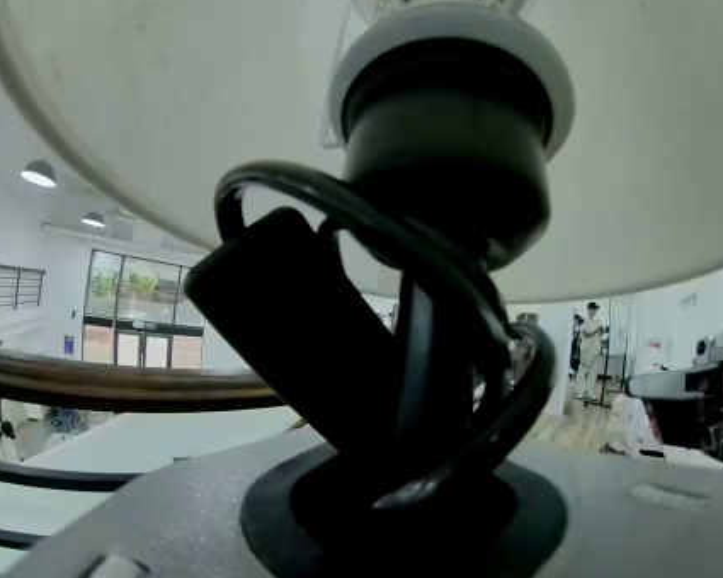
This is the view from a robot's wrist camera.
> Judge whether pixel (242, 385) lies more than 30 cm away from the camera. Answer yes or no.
yes
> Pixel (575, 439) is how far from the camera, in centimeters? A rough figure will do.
194 cm
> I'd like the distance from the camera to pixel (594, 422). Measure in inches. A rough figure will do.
89 in
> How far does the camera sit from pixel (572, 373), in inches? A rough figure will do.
136 in
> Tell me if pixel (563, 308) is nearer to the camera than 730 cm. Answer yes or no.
yes
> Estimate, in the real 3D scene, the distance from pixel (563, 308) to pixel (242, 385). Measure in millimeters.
3929 mm
